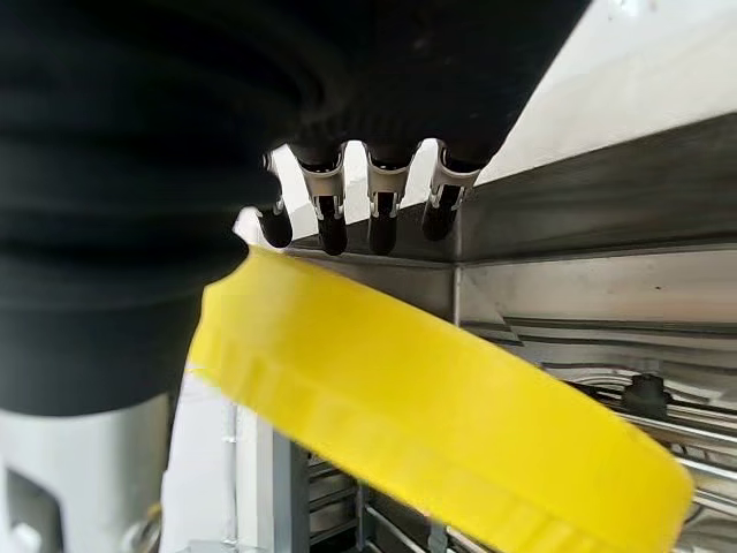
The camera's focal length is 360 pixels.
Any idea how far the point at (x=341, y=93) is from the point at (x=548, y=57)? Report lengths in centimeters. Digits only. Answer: 3.7
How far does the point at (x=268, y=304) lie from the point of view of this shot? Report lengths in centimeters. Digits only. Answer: 10.7
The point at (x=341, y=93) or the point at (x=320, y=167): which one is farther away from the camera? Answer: point at (x=320, y=167)
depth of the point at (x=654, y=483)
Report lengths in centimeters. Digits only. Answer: 8.9
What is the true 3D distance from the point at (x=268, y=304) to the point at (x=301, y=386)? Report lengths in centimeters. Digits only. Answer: 2.6
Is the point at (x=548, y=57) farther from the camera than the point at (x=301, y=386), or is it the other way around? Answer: point at (x=301, y=386)
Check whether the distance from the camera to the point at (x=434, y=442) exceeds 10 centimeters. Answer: nope
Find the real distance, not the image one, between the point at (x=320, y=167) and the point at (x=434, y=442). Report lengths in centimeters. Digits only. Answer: 9.1
